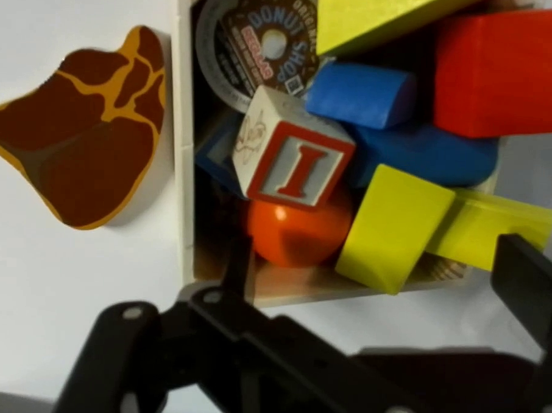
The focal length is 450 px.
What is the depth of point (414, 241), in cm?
16.8
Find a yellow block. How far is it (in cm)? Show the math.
Position in the image: (489, 228)
Endpoints: (481, 268), (500, 196)
Apparent size = sqrt((500 - 481)^2 + (268 - 196)^2) = 74 px
Actual size ≈ 2.9 cm
Depth = focal length * actual size / apparent size = 450 * 2.9 / 74 = 17.6 cm
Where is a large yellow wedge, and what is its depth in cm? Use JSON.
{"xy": [387, 11], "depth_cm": 13.7}
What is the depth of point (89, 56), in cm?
17.4
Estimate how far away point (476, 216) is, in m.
0.17
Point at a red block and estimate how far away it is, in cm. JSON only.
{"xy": [506, 72], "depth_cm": 14.8}
